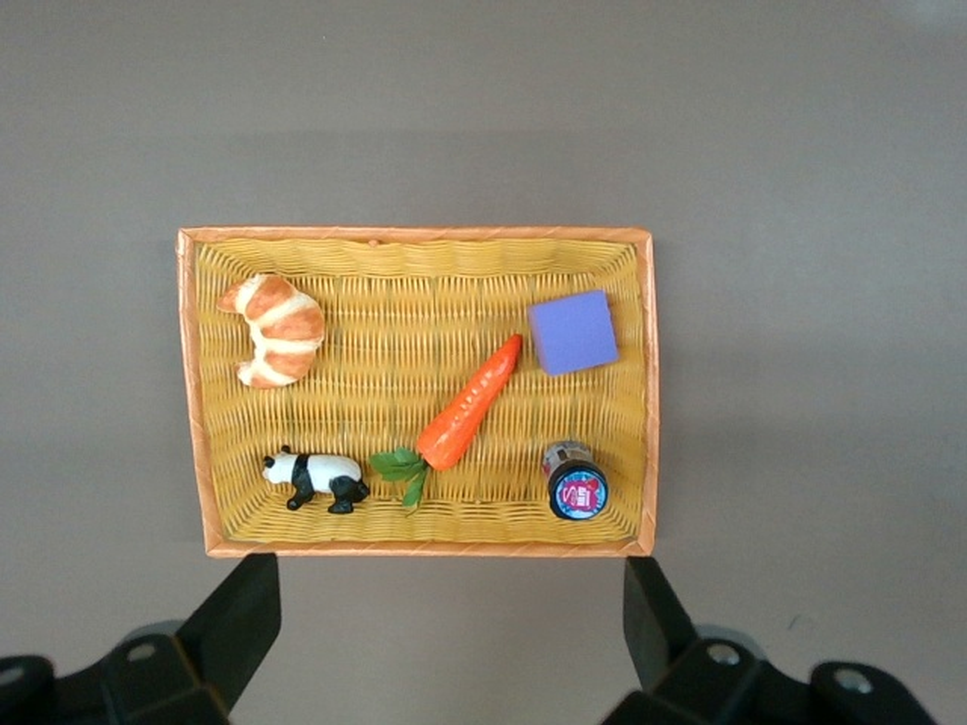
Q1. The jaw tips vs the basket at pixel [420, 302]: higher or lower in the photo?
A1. lower

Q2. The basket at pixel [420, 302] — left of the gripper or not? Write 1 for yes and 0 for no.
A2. 1

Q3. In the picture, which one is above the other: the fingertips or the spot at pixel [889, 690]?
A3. the fingertips

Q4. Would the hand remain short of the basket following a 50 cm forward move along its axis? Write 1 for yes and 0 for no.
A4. 0

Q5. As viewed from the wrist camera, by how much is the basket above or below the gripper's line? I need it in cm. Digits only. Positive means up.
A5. 9.0

